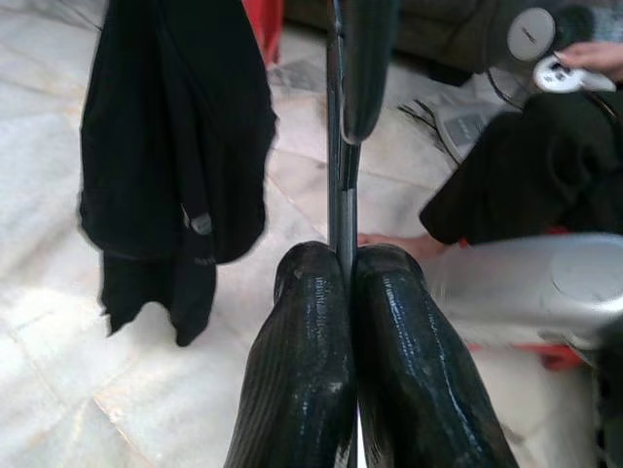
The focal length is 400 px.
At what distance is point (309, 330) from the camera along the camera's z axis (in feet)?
0.204

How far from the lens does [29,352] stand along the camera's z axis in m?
0.710

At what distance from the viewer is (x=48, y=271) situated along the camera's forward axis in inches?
30.72

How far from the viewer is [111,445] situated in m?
0.682

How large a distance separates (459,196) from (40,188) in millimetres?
883

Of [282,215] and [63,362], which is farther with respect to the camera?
[282,215]

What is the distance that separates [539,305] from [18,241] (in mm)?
924

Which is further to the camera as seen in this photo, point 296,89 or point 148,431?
point 296,89

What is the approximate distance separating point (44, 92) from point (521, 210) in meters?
1.089

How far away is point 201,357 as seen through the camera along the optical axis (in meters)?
0.787

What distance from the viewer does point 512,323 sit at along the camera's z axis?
30.8 cm

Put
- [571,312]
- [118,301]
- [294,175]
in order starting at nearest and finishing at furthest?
[571,312]
[118,301]
[294,175]

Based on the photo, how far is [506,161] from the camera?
608 mm

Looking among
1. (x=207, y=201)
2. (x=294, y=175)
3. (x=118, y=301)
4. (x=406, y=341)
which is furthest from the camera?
(x=294, y=175)

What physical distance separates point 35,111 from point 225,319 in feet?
2.213

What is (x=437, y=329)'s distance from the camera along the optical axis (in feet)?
0.207

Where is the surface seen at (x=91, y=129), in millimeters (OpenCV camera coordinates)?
(-193, -88, 334)

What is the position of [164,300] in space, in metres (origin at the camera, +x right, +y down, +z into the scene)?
(-0.245, 0.111, 0.634)

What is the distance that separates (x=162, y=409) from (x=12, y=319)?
1.073ft

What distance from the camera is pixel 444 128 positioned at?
1.212 metres

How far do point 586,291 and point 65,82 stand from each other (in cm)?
115.9

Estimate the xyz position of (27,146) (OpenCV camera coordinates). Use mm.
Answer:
(-657, -194, 885)

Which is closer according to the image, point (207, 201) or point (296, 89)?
point (207, 201)
